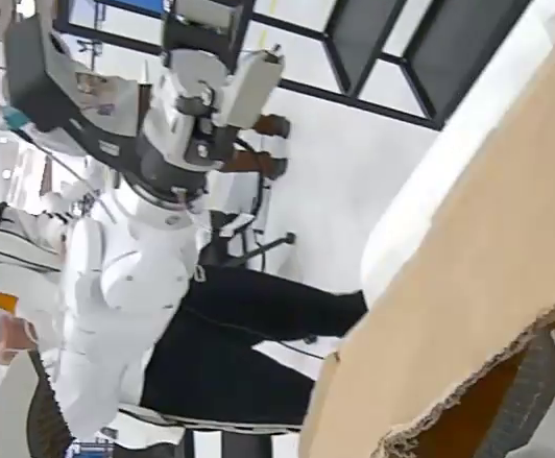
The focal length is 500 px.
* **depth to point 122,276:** 42.9 cm
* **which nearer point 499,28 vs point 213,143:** point 213,143
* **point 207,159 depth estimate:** 35.6 cm
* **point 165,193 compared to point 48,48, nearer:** point 48,48
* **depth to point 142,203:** 39.5 cm
